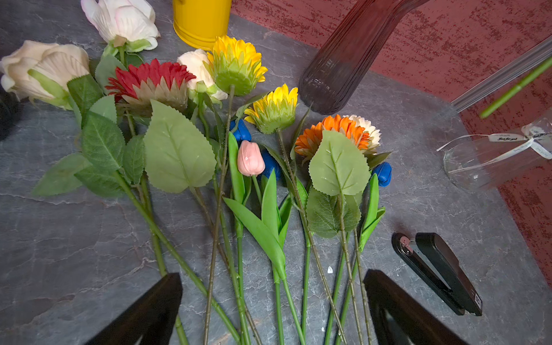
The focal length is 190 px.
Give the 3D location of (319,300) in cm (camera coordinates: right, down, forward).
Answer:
(5.8, 15.3, 24.5)

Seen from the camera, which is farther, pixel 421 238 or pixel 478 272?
pixel 478 272

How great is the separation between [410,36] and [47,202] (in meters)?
0.74

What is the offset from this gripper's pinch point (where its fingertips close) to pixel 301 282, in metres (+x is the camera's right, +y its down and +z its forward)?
(0.035, 0.082, 0.151)

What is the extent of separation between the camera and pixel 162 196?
0.23 metres

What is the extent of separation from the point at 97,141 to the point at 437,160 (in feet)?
2.16

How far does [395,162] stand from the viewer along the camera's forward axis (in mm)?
420

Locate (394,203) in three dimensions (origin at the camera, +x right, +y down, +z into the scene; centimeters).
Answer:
(22.7, 5.8, 36.6)

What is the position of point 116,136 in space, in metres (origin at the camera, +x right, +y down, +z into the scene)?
(-0.164, -0.034, 0.202)

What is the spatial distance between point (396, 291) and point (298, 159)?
0.26m

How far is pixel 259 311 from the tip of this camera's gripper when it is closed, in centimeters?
15.6

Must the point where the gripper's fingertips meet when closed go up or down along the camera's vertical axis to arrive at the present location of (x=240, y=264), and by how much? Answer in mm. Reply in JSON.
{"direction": "down", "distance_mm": 47}

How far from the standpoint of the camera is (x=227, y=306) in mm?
208

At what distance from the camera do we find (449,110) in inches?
25.27

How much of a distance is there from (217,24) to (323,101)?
8.48 inches

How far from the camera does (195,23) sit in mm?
305

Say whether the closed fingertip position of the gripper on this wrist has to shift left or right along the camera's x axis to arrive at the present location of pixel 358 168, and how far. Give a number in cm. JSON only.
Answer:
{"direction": "right", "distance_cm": 10.6}

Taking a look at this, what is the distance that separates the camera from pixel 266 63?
394 mm

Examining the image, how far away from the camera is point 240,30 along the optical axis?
1.325ft

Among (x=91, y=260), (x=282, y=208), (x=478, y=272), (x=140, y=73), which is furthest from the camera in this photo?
(x=478, y=272)

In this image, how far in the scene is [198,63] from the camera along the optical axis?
26.1 cm

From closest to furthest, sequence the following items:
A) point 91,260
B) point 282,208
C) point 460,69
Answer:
point 91,260, point 282,208, point 460,69

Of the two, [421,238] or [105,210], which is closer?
[105,210]

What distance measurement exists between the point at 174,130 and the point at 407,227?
0.40 m

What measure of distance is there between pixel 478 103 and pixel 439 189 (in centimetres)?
46.1

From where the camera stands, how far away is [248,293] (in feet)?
0.72
